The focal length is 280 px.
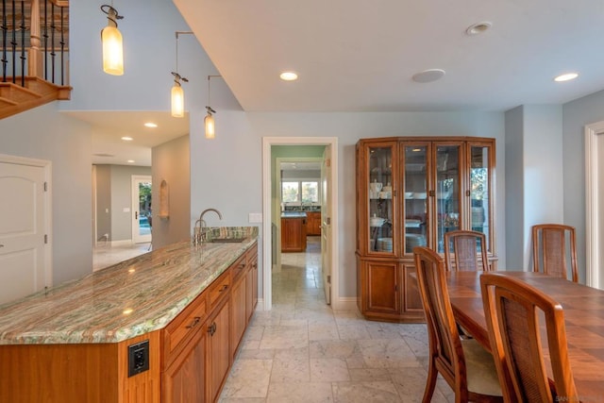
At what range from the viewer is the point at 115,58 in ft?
4.25

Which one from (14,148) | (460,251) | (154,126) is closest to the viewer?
(460,251)

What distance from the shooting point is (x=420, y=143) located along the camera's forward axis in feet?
9.67

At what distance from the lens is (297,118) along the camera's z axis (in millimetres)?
3301

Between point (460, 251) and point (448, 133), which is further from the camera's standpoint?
point (448, 133)

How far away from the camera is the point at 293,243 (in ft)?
22.7

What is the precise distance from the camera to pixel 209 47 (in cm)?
187

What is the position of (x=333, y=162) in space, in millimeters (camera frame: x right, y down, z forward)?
(377, -462, 3309)

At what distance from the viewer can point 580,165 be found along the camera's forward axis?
9.57 ft

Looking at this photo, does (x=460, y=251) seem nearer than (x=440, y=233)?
Yes

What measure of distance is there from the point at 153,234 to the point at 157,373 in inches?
200

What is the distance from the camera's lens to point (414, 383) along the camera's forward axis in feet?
6.57

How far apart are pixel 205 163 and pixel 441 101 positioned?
272 cm

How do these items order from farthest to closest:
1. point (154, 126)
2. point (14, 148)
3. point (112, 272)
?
point (154, 126)
point (14, 148)
point (112, 272)

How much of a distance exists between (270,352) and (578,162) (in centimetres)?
368

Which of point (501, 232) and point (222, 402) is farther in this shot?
point (501, 232)

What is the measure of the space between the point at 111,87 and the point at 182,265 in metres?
2.72

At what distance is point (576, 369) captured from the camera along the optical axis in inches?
38.5

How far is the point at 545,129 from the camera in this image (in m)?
3.08

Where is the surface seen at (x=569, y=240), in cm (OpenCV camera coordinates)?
(288, 42, 298)

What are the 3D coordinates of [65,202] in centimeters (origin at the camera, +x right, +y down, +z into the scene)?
(-303, 1, 355)

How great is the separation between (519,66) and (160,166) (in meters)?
5.45

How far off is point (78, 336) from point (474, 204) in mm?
3439
